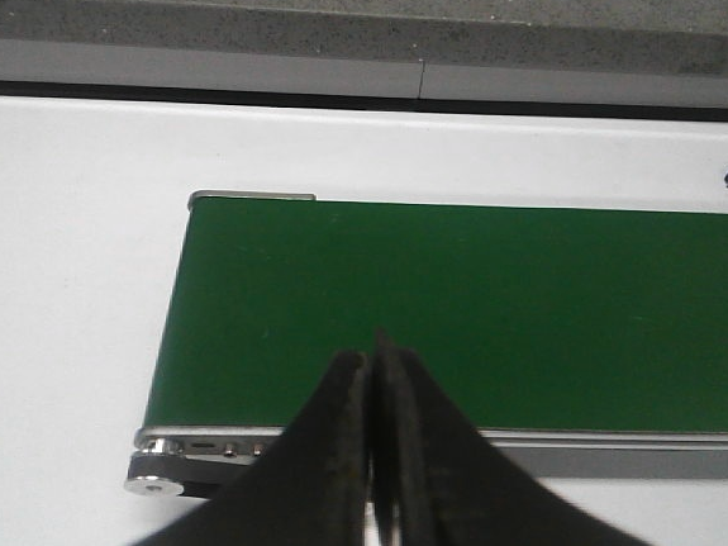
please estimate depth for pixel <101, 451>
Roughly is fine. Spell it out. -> Three hundred sixty-nine millimetres
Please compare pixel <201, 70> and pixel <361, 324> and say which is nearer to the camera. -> Pixel <361, 324>
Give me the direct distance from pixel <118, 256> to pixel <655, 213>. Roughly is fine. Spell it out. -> Three hundred sixty-eight millimetres
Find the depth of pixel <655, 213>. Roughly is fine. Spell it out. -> Four hundred eight millimetres
